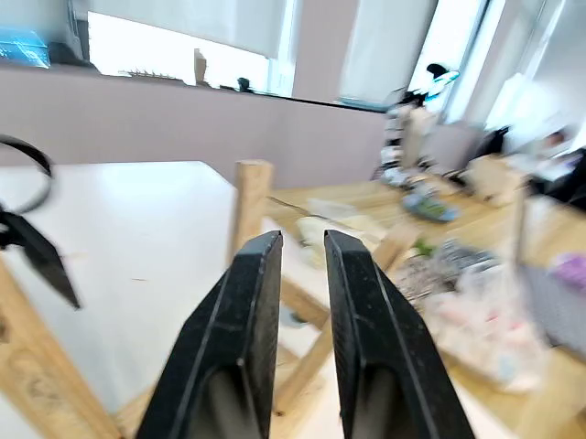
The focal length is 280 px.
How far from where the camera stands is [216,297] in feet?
0.210

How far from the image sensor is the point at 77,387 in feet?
0.607

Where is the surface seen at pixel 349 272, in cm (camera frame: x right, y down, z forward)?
(1.3, 1.1, 6.9)

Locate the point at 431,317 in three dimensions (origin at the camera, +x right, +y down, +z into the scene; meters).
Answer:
(0.213, 0.141, 0.443)

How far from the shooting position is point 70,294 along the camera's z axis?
6.88 inches

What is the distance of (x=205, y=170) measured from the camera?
90.3 cm

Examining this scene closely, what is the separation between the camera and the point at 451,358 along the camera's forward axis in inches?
15.82

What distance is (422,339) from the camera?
0.058m

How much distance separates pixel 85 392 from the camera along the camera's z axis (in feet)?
0.631

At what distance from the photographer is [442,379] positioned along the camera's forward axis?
53 millimetres

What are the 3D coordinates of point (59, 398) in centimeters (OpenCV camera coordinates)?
(-15.2, 10.8, 17.6)

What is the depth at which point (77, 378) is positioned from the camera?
18.5 centimetres
